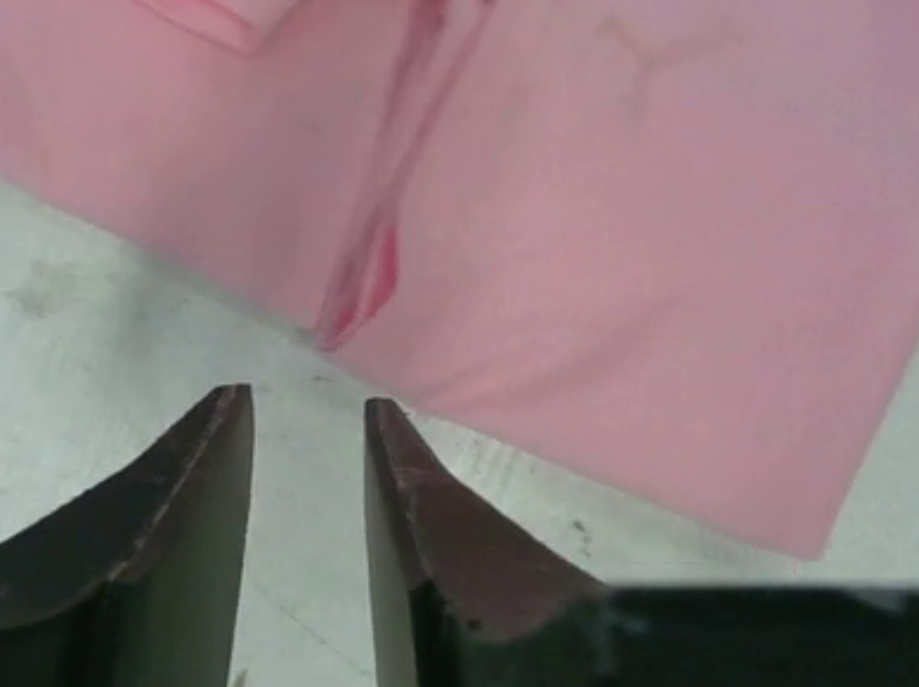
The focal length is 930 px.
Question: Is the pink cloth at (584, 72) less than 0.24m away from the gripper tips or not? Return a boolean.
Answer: True

